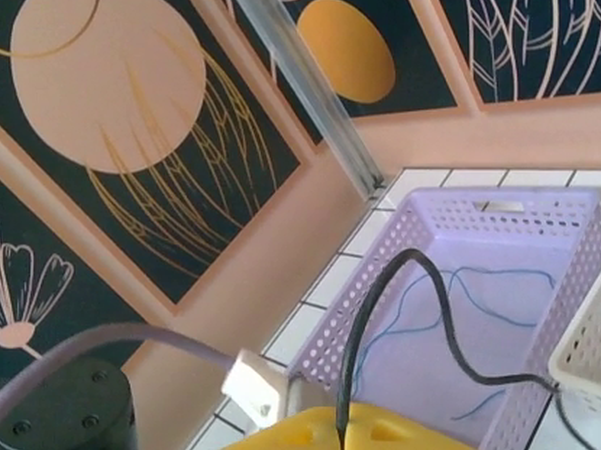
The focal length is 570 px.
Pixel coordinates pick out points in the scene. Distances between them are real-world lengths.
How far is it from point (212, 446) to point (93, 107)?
1.488 ft

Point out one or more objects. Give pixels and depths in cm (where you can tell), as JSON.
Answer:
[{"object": "black cable", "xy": [343, 374]}, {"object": "blue cable", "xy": [511, 271]}, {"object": "lilac basket", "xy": [490, 210], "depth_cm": 70.3}]

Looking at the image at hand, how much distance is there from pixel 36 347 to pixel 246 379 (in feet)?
1.696

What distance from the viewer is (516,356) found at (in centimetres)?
58.2

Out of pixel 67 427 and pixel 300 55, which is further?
pixel 300 55

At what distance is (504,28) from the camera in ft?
2.174

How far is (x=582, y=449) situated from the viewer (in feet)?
1.577

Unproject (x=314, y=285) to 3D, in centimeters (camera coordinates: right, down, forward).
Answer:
(2.3, 9.2, 86.4)

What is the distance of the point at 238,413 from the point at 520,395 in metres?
0.392

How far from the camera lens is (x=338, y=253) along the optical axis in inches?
35.27

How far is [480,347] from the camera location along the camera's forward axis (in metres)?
0.614

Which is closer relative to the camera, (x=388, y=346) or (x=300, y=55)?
(x=388, y=346)

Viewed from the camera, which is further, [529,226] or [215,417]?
[215,417]

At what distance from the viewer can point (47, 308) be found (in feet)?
2.324

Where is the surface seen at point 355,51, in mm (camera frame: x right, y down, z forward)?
(82, -256, 840)

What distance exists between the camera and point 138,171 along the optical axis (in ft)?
2.537

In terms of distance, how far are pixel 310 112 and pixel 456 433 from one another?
56.9cm

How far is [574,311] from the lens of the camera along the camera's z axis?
55.4cm
